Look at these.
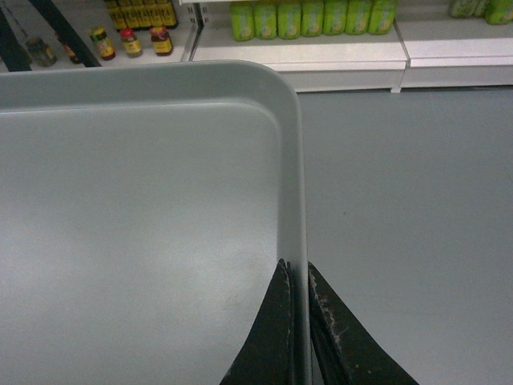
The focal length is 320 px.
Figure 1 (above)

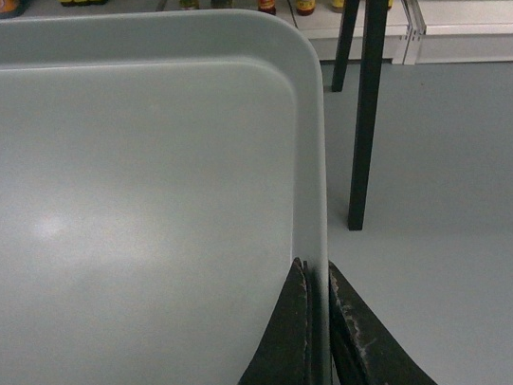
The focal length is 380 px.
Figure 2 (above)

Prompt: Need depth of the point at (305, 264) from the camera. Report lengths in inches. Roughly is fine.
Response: 4 inches

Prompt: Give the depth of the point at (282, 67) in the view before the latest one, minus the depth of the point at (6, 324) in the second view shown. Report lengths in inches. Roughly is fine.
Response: 47 inches

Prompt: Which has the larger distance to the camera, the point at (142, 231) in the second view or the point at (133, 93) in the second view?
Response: the point at (133, 93) in the second view

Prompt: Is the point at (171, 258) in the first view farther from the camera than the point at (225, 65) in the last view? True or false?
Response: false

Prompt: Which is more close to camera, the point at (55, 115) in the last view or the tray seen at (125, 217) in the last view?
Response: the tray seen at (125, 217) in the last view

